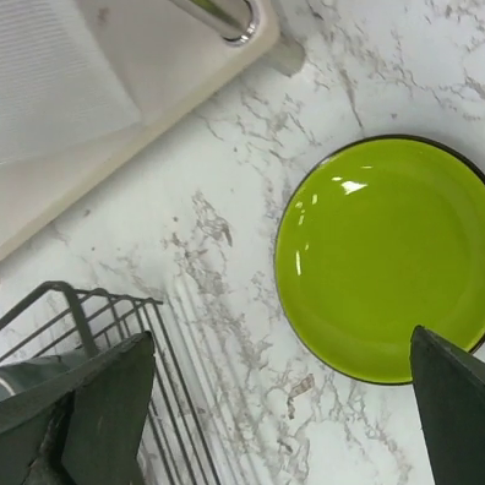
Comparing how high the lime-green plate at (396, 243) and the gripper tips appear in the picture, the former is higher.
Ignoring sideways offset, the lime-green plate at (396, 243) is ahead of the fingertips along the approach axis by 13.5 centimetres.
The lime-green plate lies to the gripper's right.
